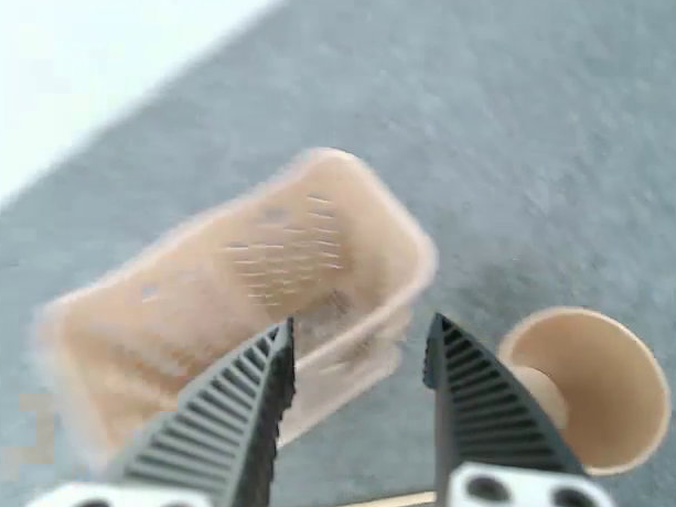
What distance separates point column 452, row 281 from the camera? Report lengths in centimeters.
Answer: Maybe 36.1 centimeters.
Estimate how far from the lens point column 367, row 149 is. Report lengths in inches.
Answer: I'd say 16.1 inches.
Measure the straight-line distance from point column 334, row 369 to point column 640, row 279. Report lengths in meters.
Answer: Roughly 0.245 meters.
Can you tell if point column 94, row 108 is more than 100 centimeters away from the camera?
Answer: no
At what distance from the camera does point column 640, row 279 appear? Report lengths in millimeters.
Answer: That's 357 millimeters.
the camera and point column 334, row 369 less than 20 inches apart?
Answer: yes
